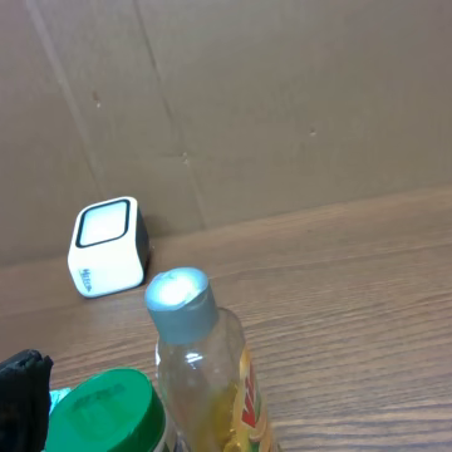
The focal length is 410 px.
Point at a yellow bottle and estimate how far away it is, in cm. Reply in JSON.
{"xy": [207, 376], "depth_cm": 19.3}
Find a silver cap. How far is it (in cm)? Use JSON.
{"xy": [180, 299], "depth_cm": 18.3}
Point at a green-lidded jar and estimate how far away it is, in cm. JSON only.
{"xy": [109, 416], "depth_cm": 23.4}
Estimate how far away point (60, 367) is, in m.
0.420
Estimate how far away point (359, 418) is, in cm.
29.0
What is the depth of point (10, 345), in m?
0.475
